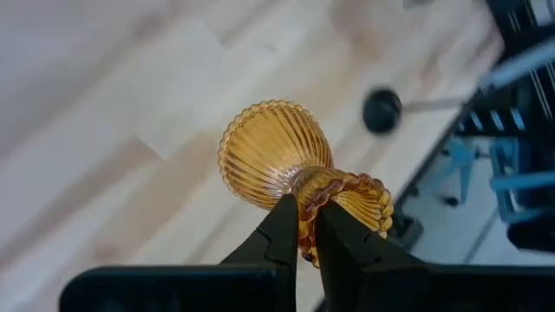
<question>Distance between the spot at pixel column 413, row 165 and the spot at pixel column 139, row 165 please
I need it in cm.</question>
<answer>37.8 cm</answer>
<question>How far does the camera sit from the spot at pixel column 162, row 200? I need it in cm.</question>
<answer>27.7 cm</answer>
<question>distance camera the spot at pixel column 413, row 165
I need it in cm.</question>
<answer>43.2 cm</answer>
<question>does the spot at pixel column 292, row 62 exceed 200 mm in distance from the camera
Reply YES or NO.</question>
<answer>YES</answer>
